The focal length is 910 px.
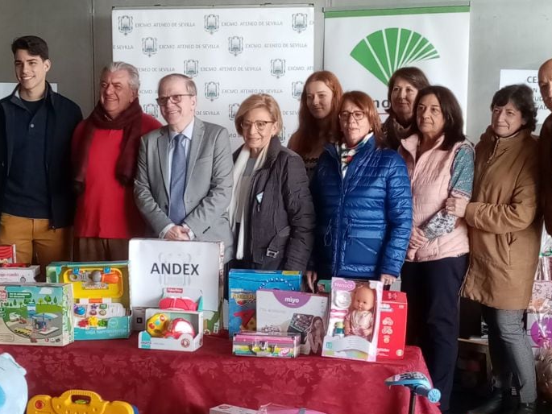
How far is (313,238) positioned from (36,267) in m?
1.12

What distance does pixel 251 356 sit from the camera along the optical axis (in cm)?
314

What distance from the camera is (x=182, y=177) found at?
12.4ft

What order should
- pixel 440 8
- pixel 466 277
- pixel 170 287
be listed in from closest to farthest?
1. pixel 170 287
2. pixel 466 277
3. pixel 440 8

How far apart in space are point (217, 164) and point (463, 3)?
2.21 m

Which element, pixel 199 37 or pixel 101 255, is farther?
pixel 199 37

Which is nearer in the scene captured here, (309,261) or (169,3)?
(309,261)

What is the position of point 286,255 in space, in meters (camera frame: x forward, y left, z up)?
(3.72, -0.04, -0.20)

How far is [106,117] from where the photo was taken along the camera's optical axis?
159 inches

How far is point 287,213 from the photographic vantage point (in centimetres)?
374

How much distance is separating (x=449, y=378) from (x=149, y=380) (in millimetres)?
1366

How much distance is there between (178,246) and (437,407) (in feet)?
3.63

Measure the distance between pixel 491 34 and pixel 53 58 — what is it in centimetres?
269

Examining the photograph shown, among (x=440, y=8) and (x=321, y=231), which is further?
(x=440, y=8)

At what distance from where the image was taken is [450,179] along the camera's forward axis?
12.5ft

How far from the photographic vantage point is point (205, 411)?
3.19 meters

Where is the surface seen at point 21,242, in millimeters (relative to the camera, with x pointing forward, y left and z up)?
(4155, 1176, -165)

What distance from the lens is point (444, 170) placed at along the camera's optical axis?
12.6 ft

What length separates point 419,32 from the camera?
17.3 feet

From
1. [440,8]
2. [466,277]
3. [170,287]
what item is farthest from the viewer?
[440,8]

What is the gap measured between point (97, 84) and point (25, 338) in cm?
275

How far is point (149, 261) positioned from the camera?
10.9 ft

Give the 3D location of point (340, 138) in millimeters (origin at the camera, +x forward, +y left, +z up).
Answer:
(3820, -268, 283)
